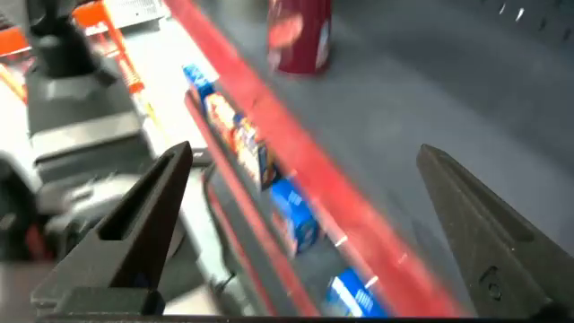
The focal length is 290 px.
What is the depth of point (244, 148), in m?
0.63
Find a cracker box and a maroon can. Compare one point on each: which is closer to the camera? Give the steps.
Cracker box: pixel (296, 223), depth ≈ 48.6 cm
Maroon can: pixel (300, 17), depth ≈ 24.2 cm
Compare the depths: 24.2 < 48.6
Closer to the camera: maroon can
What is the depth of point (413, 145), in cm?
24.0
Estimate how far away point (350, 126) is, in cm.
25.3
